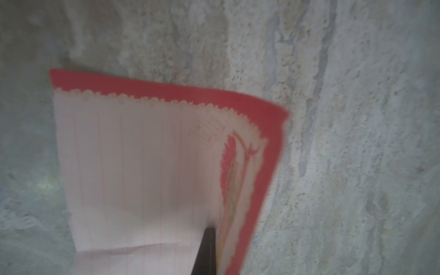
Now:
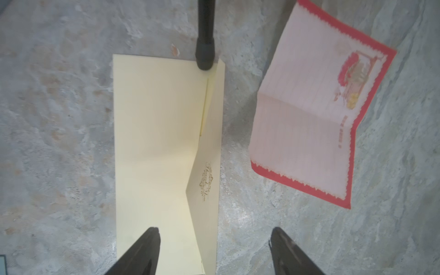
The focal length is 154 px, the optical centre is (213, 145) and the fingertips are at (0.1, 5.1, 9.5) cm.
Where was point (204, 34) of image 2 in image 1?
out of view
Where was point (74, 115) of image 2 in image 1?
out of view
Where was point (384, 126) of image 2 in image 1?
[320, 178]
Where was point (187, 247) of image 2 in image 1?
out of view
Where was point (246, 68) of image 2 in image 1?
[1, 228]
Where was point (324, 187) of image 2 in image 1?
out of view
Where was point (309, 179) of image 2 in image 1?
out of view
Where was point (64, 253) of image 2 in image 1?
out of view
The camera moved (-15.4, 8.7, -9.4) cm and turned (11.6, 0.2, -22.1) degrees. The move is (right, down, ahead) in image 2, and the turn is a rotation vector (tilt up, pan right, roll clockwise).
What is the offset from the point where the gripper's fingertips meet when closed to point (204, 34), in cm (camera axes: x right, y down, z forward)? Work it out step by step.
Same point in image 1: out of view, so can't triangulate
Depth by eye ≈ 12.5 cm
Right of the camera ≈ -0.7 cm
Down from the camera ≈ -8.5 cm
From the fingertips = (right, down, depth) − fingertips = (-0.7, -8.5, 12.5) − (0.1, 5.1, 9.5) = (-0.8, -13.6, 3.0) cm
If I closed now, would that point be between the fingertips? no
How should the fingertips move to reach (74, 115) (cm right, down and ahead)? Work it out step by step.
Same point in image 1: out of view, so can't triangulate
Depth by eye ≈ 15.5 cm
Right of the camera = (x − centre x) × depth ÷ focal length = (74 − 213) × 15.5 ÷ 154 = -14.0 cm
Down from the camera = (y − centre y) × depth ÷ focal length = (115 − 145) × 15.5 ÷ 154 = -3.0 cm
From the fingertips = (right, down, depth) − fingertips = (-14.0, -3.0, 15.5) − (0.1, 5.1, 9.5) = (-14.1, -8.1, 6.0) cm
If I closed now, would that point be between the fingertips? no
